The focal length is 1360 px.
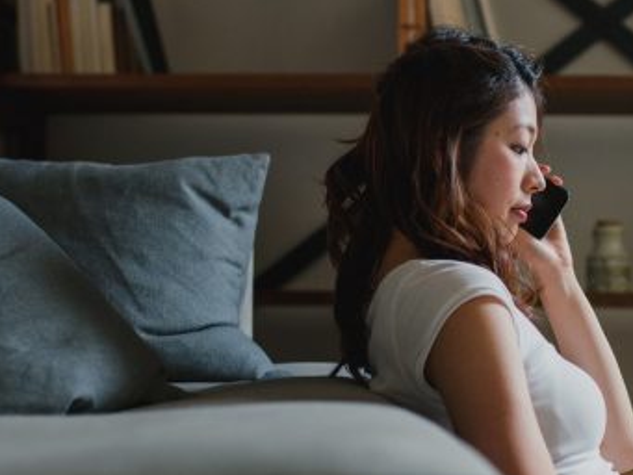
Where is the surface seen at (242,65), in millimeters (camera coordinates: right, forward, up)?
(-174, 3213, 404)

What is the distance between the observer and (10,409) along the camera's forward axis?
120 centimetres

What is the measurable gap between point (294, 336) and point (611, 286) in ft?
2.51

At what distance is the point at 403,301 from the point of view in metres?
1.21

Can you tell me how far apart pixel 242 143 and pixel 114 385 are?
196 cm

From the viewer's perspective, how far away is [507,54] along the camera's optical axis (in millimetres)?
1399

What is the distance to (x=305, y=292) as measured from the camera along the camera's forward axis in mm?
2788

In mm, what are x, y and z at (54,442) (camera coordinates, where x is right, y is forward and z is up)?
(-131, 687, -103)

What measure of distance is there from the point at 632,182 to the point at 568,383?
6.60 feet

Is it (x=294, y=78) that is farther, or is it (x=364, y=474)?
(x=294, y=78)

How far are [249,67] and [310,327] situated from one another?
2.06ft

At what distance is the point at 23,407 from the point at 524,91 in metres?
0.58

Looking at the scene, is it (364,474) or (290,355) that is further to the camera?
(290,355)

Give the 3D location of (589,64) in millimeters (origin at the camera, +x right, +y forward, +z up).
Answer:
(643, 3183, 410)

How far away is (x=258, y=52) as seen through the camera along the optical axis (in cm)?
322

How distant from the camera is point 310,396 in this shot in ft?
4.24

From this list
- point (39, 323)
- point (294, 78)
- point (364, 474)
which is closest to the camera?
point (364, 474)

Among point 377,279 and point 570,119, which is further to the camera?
point 570,119

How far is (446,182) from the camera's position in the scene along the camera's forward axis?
1320 mm

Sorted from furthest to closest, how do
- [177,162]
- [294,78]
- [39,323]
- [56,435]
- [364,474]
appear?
[294,78] → [177,162] → [39,323] → [56,435] → [364,474]

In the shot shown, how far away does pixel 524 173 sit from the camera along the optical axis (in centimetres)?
138

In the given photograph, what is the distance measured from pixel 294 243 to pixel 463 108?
1890mm

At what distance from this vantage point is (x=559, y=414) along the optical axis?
1243mm
